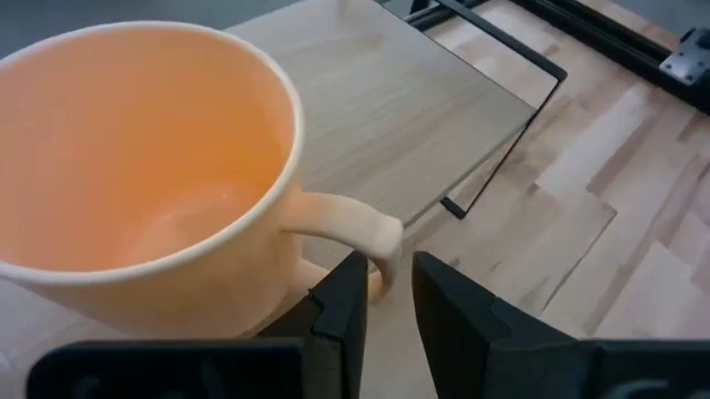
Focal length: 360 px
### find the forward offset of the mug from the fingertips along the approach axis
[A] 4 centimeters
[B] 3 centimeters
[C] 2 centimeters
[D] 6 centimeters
A

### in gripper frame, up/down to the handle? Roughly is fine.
Up 2 centimeters

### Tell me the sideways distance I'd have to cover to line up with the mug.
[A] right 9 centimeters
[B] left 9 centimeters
B

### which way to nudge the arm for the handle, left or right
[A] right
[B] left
B

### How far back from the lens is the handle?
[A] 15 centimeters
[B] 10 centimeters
B

